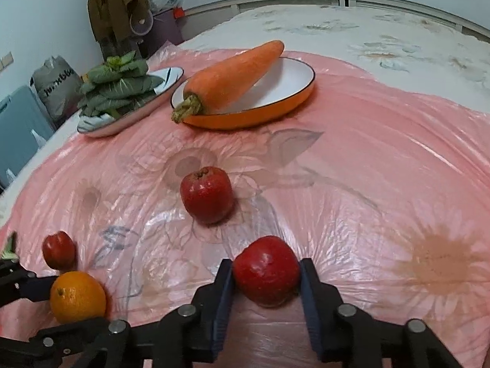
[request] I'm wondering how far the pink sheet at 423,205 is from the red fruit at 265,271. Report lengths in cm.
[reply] ~11.2 cm
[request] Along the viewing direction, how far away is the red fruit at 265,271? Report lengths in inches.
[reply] ~3.9 in
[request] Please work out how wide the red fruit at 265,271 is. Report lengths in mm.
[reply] ~31 mm
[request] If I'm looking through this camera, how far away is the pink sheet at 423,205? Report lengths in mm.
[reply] ~131 mm
